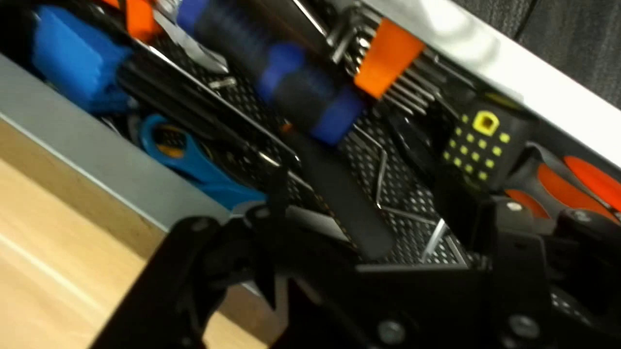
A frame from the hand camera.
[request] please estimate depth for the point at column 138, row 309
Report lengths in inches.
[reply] ~3.3 inches
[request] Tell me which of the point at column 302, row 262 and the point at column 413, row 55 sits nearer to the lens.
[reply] the point at column 302, row 262
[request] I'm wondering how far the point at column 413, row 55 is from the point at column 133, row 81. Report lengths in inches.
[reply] ~7.7 inches
